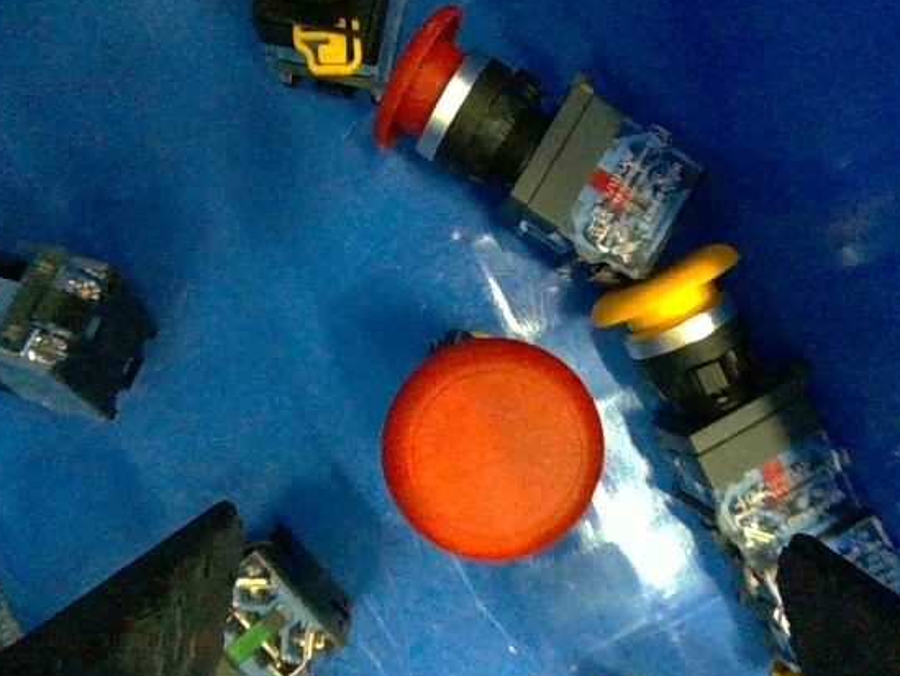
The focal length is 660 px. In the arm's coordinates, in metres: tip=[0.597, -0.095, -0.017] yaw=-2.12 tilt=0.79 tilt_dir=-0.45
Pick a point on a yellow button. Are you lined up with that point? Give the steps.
Yellow button: at (672, 299)
Where the gripper would land if lowered straight down: (505, 532)
Gap right in the picture ≈ 0.038 m
Gap up in the picture ≈ 0.054 m
Picture right, in the arm's axes = (cos(yaw), sin(yaw)) = (cos(-2.12), sin(-2.12)) = (-0.522, -0.853)
Picture up, in the arm's axes = (-sin(yaw), cos(yaw)) = (0.853, -0.522)
Move = gap right · picture right + gap up · picture up = 0.038 · (-0.522, -0.853) + 0.054 · (0.853, -0.522) = (0.026, -0.061) m
New position = tip + move = (0.597, -0.095) + (0.026, -0.061) = (0.623, -0.156) m
Distance to move = √(0.026² + (-0.061)²) = 0.066 m
Lined up (within 0.02 m)? 0.066 ≥ 0.02, so no
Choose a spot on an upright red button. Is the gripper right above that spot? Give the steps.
Upright red button: at (492, 445)
Where the gripper would land if lowered straight down: (505, 532)
Gap right in the picture ≈ -0.002 m
Gap up in the picture ≈ 0.013 m
Picture right, in the arm's axes = (cos(yaw), sin(yaw)) = (cos(-2.12), sin(-2.12)) = (-0.522, -0.853)
Picture up, in the arm's axes = (-sin(yaw), cos(yaw)) = (0.853, -0.522)
Move = gap right · picture right + gap up · picture up = -0.002 · (-0.522, -0.853) + 0.013 · (0.853, -0.522) = (0.012, -0.005) m
New position = tip + move = (0.597, -0.095) + (0.012, -0.005) = (0.609, -0.100) m
Distance to move = √(0.012² + (-0.005)²) = 0.013 m
Lined up (within 0.02 m)? 0.013 < 0.02, so yes
